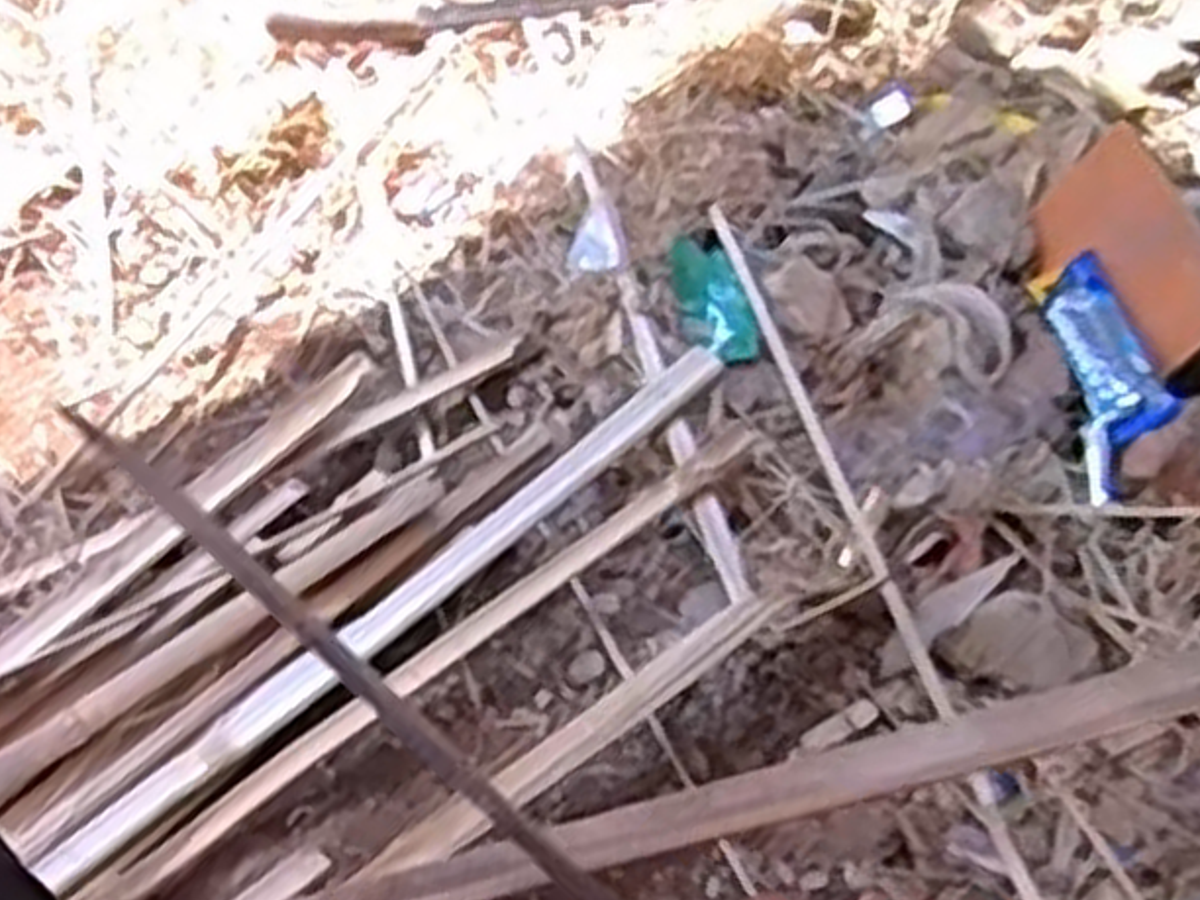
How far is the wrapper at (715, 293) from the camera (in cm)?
111.6
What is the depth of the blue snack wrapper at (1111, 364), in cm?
102.5
